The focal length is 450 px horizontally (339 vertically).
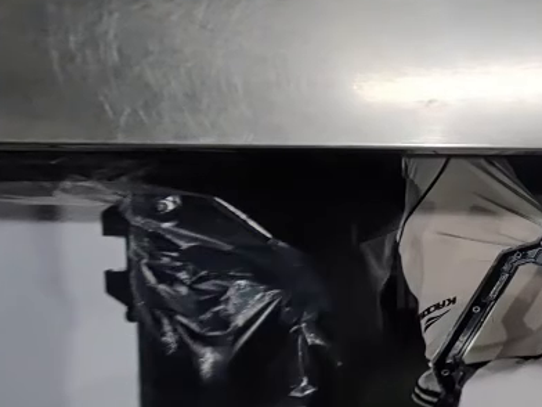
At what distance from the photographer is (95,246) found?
2.257ft

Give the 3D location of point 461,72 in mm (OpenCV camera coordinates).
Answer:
(74, -91, 242)

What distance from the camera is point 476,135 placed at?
24.2cm

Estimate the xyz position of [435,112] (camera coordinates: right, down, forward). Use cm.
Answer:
(6.4, -6.2, 25.1)

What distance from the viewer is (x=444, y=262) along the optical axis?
45.6 centimetres

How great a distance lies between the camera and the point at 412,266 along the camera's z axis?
0.500 m

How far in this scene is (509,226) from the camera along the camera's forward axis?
0.440 meters

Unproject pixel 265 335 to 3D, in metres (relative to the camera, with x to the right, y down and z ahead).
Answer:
(-0.009, 0.138, 0.464)

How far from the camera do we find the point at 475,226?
45.5 cm

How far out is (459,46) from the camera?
24.2cm

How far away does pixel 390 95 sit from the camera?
0.263 m

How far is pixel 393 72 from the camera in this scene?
0.859 ft
